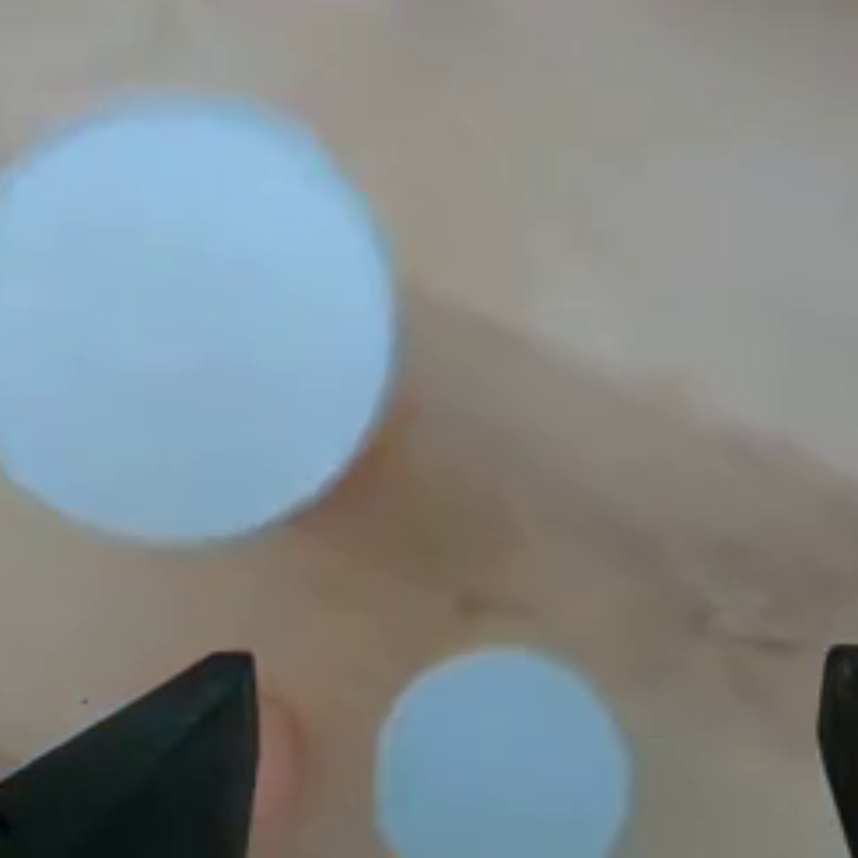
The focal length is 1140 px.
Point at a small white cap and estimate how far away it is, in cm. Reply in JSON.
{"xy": [499, 779], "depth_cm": 11.7}
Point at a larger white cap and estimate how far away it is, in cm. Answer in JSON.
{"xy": [166, 320], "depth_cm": 11.2}
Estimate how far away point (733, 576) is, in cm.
18.0
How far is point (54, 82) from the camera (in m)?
0.185
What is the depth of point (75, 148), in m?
0.112
